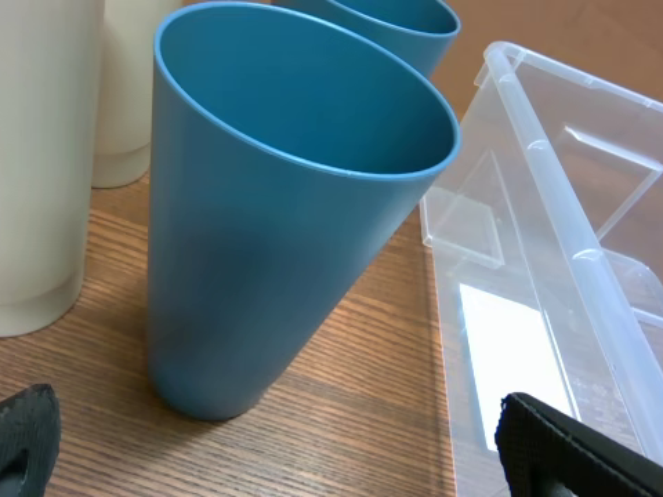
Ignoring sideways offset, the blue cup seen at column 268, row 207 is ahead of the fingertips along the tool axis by 0.03 meters.
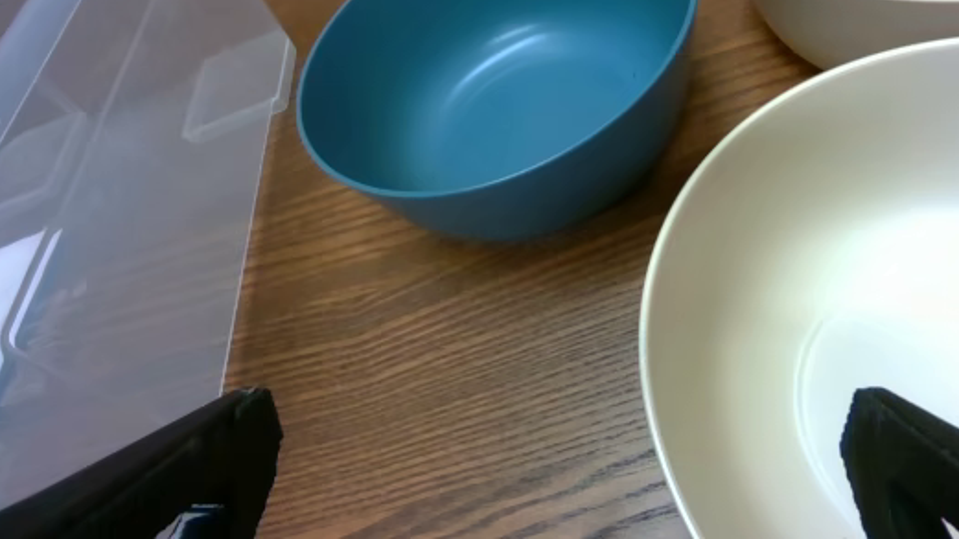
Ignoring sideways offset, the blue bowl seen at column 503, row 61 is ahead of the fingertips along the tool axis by 0.24 meters.
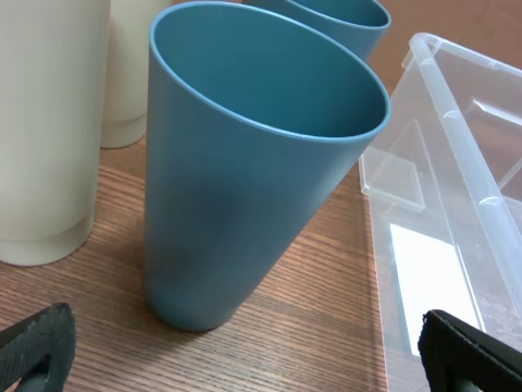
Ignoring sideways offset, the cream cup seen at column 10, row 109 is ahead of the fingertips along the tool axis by 0.06 meters.
